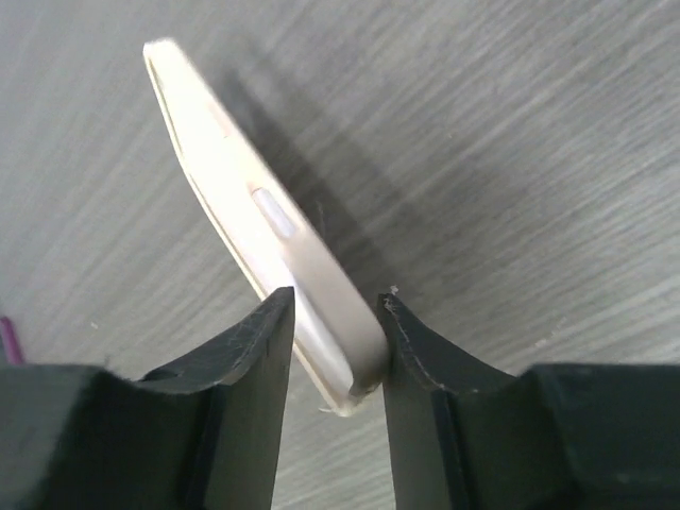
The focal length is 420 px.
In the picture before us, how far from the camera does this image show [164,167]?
0.23 m

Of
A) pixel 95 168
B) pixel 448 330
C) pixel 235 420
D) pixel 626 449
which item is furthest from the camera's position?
pixel 95 168

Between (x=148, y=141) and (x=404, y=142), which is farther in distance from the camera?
(x=148, y=141)

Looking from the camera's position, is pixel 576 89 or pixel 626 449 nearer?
pixel 626 449

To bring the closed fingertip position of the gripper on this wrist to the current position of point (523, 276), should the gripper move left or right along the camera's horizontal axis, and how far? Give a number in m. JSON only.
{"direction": "right", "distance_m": 0.067}

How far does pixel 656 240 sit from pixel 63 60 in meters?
0.34

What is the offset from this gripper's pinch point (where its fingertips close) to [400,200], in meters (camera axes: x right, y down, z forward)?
(0.026, -0.040, 0.017)

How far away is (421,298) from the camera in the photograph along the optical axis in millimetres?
165

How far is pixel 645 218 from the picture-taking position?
0.420ft

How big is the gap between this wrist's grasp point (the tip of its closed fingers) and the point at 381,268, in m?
0.03

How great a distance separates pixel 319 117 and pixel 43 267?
25.1 centimetres

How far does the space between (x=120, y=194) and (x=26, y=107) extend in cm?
12.4

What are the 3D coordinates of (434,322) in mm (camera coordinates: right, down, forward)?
(36, 27, 163)

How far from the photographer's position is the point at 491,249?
0.495 ft

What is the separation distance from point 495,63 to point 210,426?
14.6 cm

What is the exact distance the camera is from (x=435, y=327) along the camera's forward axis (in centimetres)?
16.3

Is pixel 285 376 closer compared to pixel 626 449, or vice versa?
pixel 626 449

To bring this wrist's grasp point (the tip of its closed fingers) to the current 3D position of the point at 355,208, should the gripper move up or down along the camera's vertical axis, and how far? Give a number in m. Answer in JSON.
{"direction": "up", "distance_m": 0.037}

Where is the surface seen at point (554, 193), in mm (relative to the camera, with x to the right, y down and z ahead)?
(72, -20, 140)

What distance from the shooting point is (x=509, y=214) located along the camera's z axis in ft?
0.48

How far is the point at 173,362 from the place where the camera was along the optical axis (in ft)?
0.28

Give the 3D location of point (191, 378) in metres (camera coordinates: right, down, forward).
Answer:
(-0.026, 0.022, 0.072)

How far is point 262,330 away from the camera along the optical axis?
0.10 metres

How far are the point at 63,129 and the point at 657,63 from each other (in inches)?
12.66

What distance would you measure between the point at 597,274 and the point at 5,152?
0.40 meters

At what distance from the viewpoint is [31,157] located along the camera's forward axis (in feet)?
0.98

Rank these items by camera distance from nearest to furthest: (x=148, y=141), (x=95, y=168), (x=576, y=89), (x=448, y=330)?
(x=576, y=89) < (x=448, y=330) < (x=148, y=141) < (x=95, y=168)
